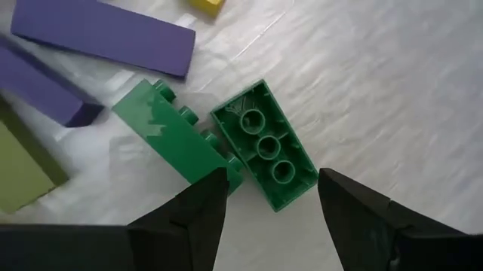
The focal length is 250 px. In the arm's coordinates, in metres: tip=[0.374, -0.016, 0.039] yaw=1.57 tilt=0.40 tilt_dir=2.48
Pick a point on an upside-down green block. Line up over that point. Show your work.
Upside-down green block: at (264, 147)
Where the gripper would land: (252, 172)
Gap right in the picture ≈ 0.007 m
Gap up in the picture ≈ 0.014 m
Picture right, in the arm's axes = (cos(yaw), sin(yaw)) = (cos(1.57), sin(1.57)) = (0.001, 1.000)
Picture up, in the arm's axes = (-sin(yaw), cos(yaw)) = (-1.000, 0.001)
Move = gap right · picture right + gap up · picture up = 0.007 · (0.001, 1.000) + 0.014 · (-1.000, 0.001) = (-0.014, 0.007) m
Goal = tip + move = (0.374, -0.016) + (-0.014, 0.007) = (0.360, -0.009) m
Distance to move = √((-0.014)² + 0.007²) = 0.016 m
Already lined up (within 0.02 m)? 0.016 < 0.02, so yes
